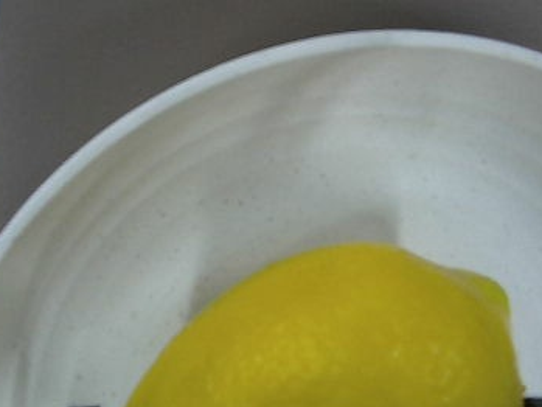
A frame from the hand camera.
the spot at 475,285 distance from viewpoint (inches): 6.8
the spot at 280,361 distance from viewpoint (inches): 5.6
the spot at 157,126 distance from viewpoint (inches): 5.6
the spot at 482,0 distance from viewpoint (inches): 6.7
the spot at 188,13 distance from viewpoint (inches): 6.3
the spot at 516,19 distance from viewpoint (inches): 6.8
